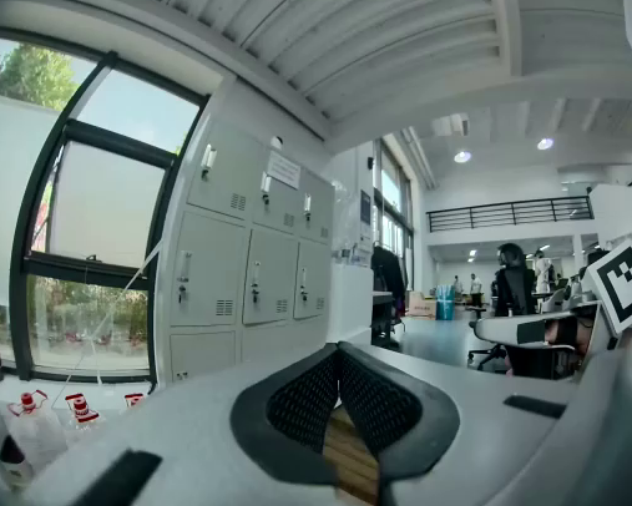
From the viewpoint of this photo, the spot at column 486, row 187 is 4.64 metres away.
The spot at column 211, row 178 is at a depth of 0.70 metres.
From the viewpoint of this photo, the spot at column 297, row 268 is 1.02 metres away.
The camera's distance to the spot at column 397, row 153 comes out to 4.68 metres.
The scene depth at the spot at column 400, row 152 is 4.61 metres.
